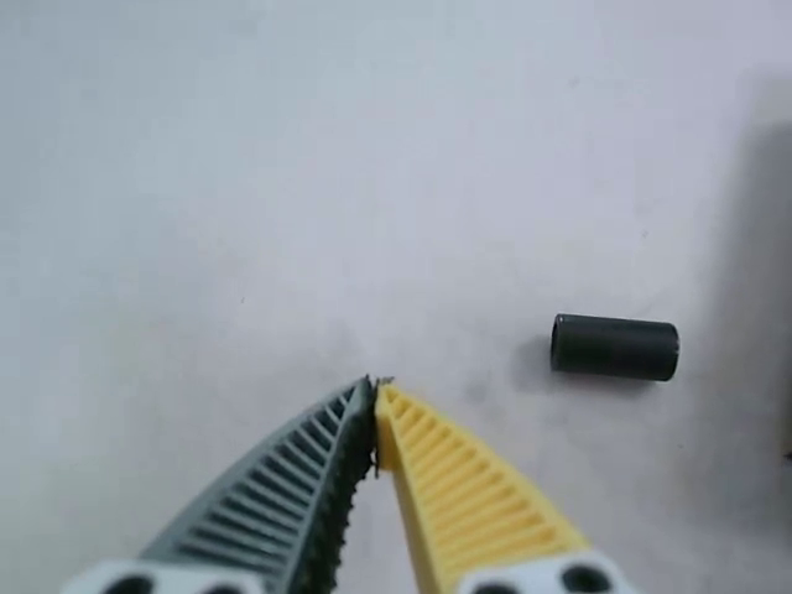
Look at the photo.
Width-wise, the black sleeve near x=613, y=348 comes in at 17 mm.
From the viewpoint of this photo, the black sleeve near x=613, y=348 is 162 mm away.
